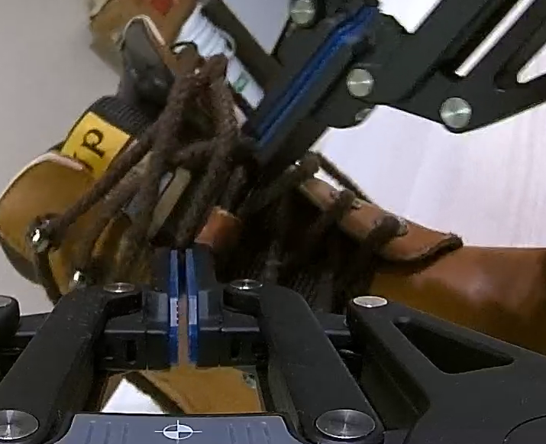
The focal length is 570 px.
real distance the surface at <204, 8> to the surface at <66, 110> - 28.1in
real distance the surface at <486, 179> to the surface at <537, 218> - 2.0in
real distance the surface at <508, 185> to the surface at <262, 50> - 83.2in
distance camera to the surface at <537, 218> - 11.3in
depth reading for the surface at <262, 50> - 90.7in
